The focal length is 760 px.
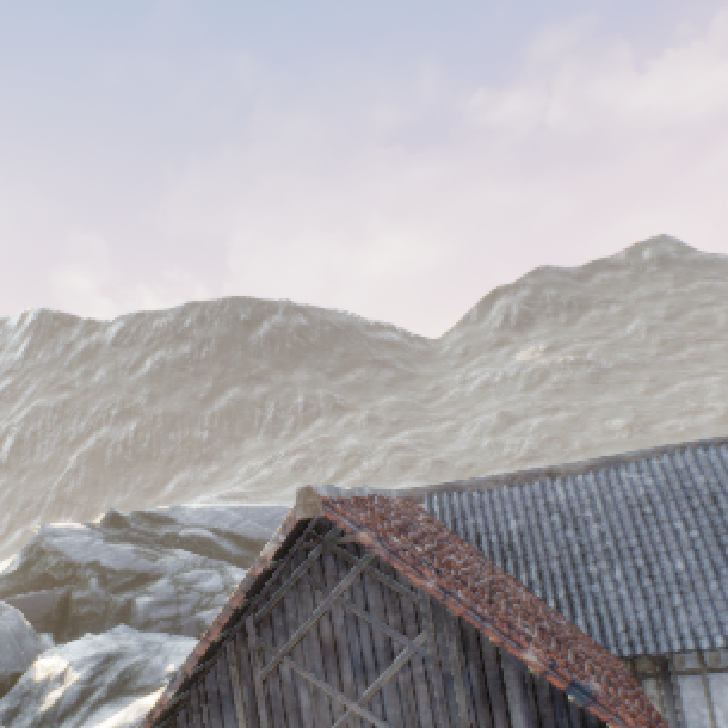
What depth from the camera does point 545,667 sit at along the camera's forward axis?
23.0 feet

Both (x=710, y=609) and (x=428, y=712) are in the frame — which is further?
(x=710, y=609)

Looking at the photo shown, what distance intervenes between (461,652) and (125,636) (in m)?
16.0

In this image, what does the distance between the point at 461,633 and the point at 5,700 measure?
15.0 m

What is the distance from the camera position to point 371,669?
7.86 metres

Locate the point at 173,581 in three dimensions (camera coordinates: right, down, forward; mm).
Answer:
(-6645, 7644, 24996)

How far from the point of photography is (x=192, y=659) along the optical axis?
7.52 metres

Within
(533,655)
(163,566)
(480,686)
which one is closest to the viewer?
(533,655)

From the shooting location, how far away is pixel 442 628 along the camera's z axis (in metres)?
7.83

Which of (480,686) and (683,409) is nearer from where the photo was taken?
(480,686)

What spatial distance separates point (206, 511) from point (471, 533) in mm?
17868

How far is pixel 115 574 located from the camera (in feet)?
82.6

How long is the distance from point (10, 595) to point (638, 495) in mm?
22699

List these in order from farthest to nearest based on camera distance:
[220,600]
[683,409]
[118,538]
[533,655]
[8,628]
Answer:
[683,409], [118,538], [220,600], [8,628], [533,655]

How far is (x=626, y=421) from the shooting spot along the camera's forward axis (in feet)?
256

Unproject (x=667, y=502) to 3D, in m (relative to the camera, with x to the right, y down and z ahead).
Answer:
(5.11, 2.54, 13.83)

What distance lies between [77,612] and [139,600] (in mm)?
2852

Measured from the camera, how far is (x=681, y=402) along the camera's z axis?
8390 cm

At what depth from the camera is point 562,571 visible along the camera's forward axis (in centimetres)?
1322

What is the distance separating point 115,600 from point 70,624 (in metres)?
2.36

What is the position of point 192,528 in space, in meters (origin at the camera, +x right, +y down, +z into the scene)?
(-6.72, 6.54, 28.35)

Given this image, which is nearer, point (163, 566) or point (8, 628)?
point (8, 628)

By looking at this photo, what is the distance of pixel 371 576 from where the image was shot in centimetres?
803
